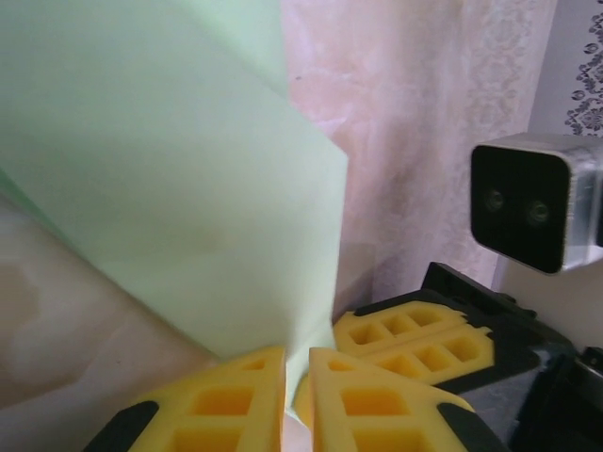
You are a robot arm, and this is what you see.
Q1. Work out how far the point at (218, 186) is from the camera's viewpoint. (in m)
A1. 0.076

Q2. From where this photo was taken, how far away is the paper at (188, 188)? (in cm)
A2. 7.1

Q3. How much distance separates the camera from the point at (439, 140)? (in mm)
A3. 196

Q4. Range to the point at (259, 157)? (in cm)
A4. 8.4

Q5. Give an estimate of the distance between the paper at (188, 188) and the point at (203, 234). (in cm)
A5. 1.0

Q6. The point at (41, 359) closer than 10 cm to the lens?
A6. Yes.

